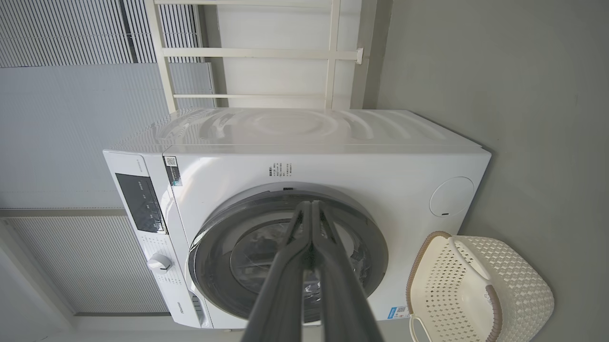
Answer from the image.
How far does the spot at pixel <154, 181> lie from the point of view of this shot? (Unit: cm) Leave out the unit.
42.3
Next, the distance between the spot at pixel <301, 89> and the spot at pixel <559, 46>. (Unit: cm) Leave out the unit.
86.7
Checking: how far is the spot at pixel <435, 186> from my camera right now? (Unit: cm) Leave out the unit.
44.7
Give the range difference of the spot at pixel <288, 43> relative to the spot at pixel <559, 46>. (Unit: cm) Leave out the unit.
68.8
How much distance lies between the spot at pixel <186, 188> and the spot at pixel <191, 16>, point to point? (Unit: cm) Leave out the unit.
86.3
Kindly provide the distance between the spot at pixel <154, 181> and the spot at pixel <288, 43>. (Unit: cm) Leave out the unit.
83.5
